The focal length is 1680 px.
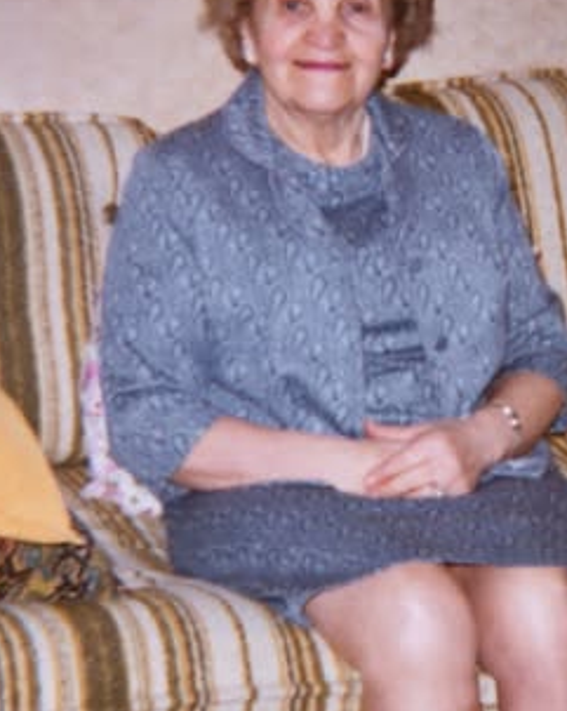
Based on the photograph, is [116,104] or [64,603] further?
[116,104]

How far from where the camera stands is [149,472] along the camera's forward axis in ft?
6.12

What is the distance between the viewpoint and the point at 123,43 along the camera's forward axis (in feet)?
8.52

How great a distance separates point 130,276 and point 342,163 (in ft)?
0.98

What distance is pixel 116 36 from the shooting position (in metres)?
2.59

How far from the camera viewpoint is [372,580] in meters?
1.66

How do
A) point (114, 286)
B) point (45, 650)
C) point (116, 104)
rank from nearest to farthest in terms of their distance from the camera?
point (45, 650) → point (114, 286) → point (116, 104)

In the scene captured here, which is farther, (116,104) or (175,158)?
(116,104)

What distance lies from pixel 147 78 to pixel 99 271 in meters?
0.51

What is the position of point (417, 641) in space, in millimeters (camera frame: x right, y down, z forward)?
(128, 273, 1605)

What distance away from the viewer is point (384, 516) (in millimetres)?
1751

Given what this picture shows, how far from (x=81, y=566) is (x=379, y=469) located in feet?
1.09

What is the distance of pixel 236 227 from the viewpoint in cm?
189

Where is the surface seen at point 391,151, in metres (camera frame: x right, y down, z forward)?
(0.13, -0.24, 2.01)

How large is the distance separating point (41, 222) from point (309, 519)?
67 cm

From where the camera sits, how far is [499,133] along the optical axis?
2.52 m

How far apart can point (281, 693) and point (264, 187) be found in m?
0.59

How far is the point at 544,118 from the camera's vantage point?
8.43 ft

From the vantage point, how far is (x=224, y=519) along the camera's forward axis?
1805mm

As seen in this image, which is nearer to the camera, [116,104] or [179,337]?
[179,337]

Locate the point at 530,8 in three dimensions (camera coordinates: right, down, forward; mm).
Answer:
(430, -604, 2909)

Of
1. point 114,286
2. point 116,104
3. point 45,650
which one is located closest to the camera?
point 45,650

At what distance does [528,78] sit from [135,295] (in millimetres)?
1025
